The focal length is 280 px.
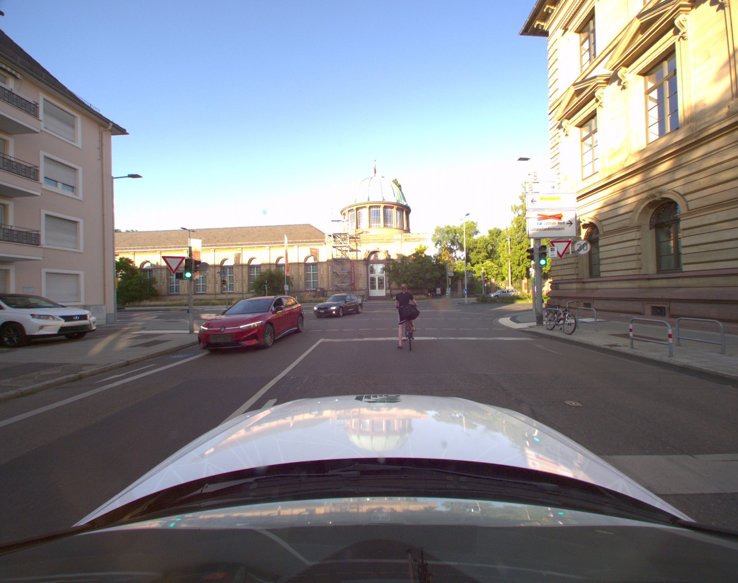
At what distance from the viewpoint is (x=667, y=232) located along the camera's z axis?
1020cm

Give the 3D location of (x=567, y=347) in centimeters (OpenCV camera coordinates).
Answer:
(516, 152, 737)

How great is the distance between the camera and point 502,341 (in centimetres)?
838

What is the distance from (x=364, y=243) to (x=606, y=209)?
35612 millimetres

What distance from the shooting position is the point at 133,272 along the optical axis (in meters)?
46.0

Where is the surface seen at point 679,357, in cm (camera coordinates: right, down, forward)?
(610, 134, 551)

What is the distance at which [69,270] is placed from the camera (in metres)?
13.7

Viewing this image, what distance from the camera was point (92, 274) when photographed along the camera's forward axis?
14725 mm

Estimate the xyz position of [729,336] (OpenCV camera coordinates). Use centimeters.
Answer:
(907, 117, 705)

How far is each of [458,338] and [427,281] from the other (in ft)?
109

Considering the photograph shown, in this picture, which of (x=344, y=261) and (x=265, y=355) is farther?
(x=344, y=261)

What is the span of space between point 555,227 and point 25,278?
22.5 meters

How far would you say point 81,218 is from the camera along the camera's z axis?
1426cm

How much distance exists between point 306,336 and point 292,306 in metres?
1.44

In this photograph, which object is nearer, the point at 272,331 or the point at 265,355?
the point at 265,355

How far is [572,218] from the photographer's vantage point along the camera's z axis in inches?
436

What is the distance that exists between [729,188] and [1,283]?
2529cm

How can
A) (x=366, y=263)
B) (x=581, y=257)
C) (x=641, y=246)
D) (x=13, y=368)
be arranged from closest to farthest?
(x=13, y=368) → (x=641, y=246) → (x=581, y=257) → (x=366, y=263)

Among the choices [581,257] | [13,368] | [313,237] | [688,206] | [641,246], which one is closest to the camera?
[13,368]

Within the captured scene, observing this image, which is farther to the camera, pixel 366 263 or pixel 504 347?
pixel 366 263

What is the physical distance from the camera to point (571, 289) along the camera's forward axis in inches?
538

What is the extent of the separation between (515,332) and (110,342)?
1430 cm

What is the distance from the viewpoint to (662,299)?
9.30 m
